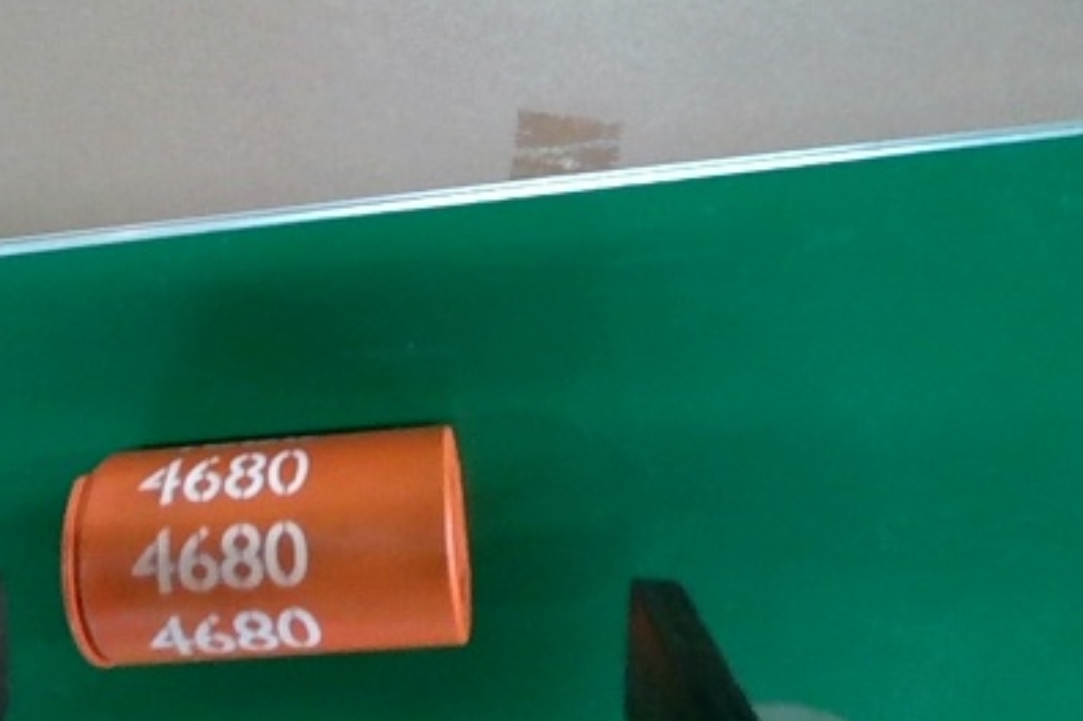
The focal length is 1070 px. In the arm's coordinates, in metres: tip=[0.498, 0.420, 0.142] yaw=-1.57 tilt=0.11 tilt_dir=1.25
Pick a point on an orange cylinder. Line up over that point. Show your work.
Orange cylinder: pixel (300, 544)
Spot straight below the gripper: (366, 498)
Gap right in the image: about -0.013 m
Gap up in the image: about -0.008 m
Image right, in the arm's axes = (cos(yaw), sin(yaw)) = (cos(-1.57), sin(-1.57)) = (0.001, -1.000)
Image up, in the arm's axes = (-sin(yaw), cos(yaw)) = (1.000, 0.001)
Move = gap right * image right + gap up * image up = -0.013 * (0.001, -1.000) + (-0.008) * (1.000, 0.001) = (-0.008, 0.013) m
Target = tip + move = (0.498, 0.420) + (-0.008, 0.013) = (0.490, 0.433) m
Length of the move = sqrt((-0.008)^2 + 0.013^2) = 0.015 m
Lined up to begin with (within 0.02 m)? 0.015 < 0.02, so yes
